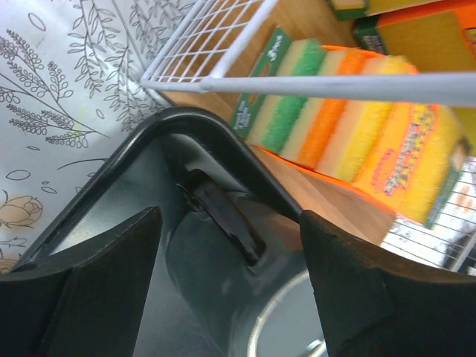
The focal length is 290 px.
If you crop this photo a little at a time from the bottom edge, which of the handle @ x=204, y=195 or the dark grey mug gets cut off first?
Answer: The dark grey mug.
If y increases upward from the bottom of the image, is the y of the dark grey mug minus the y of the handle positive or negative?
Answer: Negative.
